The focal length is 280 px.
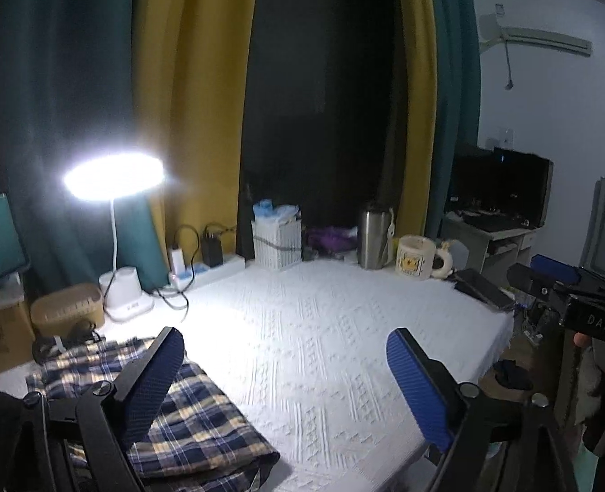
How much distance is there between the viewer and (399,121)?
0.90m

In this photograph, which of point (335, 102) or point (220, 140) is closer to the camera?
point (220, 140)

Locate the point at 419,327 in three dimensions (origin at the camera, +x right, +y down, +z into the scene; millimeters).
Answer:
(221, 150, 472)

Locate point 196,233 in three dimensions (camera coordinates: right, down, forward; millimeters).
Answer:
(-255, -31, 635)

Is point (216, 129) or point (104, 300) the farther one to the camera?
point (216, 129)

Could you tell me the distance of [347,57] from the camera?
0.82 m

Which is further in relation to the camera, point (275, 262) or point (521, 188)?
point (521, 188)

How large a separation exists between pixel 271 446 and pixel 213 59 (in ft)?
2.20

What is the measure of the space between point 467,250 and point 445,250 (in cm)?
70.9

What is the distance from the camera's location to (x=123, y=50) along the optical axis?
30.7 cm

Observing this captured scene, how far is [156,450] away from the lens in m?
0.20

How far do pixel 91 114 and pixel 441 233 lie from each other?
1.51 m

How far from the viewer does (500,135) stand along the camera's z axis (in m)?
1.52

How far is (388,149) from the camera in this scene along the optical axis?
37.61 inches

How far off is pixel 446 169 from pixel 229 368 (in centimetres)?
107.8

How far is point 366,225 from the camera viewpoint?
659mm

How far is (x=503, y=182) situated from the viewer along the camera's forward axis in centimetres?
148.3

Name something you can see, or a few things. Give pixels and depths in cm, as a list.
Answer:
- desk lamp (124,288): 48.6 cm
- white textured tablecloth (333,341): 44.8 cm
